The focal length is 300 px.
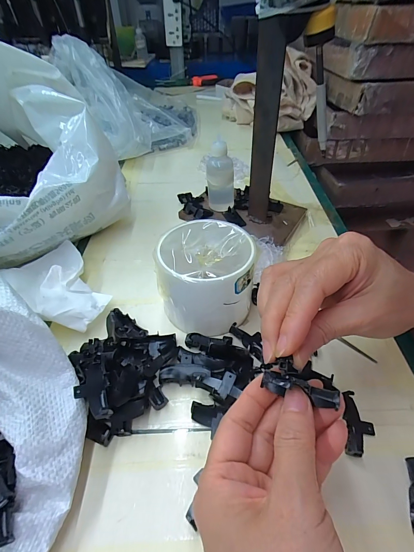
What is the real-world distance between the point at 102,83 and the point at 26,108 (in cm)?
20.6

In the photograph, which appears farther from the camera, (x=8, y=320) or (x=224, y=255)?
(x=224, y=255)

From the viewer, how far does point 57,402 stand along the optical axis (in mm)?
197

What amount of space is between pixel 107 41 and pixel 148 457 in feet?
2.988

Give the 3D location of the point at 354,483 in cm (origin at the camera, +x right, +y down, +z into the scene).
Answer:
(9.6, 13.5, 19.4)

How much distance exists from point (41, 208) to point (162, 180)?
249mm

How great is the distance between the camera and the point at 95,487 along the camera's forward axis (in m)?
0.194

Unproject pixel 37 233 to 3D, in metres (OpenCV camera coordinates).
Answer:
(-0.174, -0.043, 0.304)

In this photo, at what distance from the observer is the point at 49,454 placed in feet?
0.588

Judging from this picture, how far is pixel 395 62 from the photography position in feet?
1.673

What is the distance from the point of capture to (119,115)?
498mm

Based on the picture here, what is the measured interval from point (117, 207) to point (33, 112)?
5.62 inches

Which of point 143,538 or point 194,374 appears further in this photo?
point 194,374

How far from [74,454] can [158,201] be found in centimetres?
35.7

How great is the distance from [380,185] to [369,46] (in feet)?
0.774

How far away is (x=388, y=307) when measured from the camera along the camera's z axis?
0.177 metres

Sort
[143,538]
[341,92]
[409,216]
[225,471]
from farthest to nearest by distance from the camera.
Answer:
[409,216] > [341,92] > [143,538] > [225,471]

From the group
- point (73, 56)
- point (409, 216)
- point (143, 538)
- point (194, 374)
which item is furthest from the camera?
point (409, 216)

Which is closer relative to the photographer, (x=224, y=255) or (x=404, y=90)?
(x=224, y=255)

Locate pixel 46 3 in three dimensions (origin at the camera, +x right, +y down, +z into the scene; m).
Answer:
(-0.371, -0.632, 0.691)

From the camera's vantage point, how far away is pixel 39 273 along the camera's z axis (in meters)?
0.325

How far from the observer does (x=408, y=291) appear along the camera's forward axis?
0.178m

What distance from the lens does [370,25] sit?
476 millimetres
